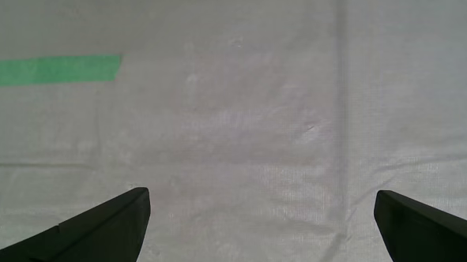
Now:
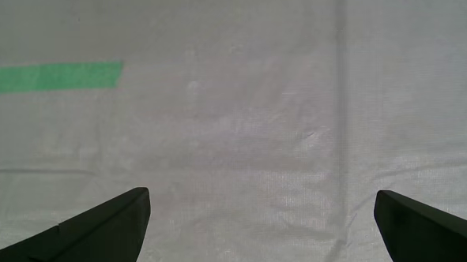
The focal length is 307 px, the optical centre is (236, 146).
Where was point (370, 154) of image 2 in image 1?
[371, 148]
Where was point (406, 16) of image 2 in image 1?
[407, 9]
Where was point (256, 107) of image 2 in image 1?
[256, 101]
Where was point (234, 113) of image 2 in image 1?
[233, 106]
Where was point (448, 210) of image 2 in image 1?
[448, 204]
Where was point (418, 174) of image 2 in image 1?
[418, 167]
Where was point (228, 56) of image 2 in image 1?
[228, 49]
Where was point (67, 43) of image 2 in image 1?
[65, 36]
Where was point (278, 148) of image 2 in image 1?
[278, 142]
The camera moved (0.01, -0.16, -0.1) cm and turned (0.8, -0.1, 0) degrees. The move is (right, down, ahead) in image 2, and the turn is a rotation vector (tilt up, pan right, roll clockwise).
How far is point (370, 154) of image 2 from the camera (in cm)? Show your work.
In image 1: (371, 148)
Lens distortion: small
With the camera's turn undone = (371, 148) rotated by (-0.8, 0.1, 0) degrees = (372, 152)
Disparity in x = 372 − 370 = 2 px, too small to triangulate
Depth ≈ 23.4 cm
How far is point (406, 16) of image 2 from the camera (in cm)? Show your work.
In image 1: (407, 9)
Lens distortion: small
With the camera's turn undone = (407, 9) rotated by (-0.8, 0.1, 0) degrees = (407, 14)
Disparity in y = 14 − 16 = -2 px, too small to triangulate
Depth ≈ 22.0 cm
